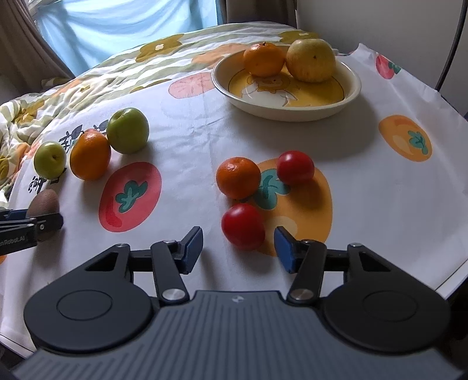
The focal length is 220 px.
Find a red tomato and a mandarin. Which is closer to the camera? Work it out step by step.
Red tomato: pixel (243, 226), depth ≈ 14.8 cm
Mandarin: pixel (237, 177), depth ≈ 17.1 cm
Depths: 14.8 < 17.1
Answer: red tomato
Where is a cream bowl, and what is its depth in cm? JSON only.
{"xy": [292, 111], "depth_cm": 20.3}
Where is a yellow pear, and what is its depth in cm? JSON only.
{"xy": [311, 60], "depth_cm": 24.2}
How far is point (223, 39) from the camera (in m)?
0.905
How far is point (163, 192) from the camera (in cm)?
20.2
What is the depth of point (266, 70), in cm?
27.7
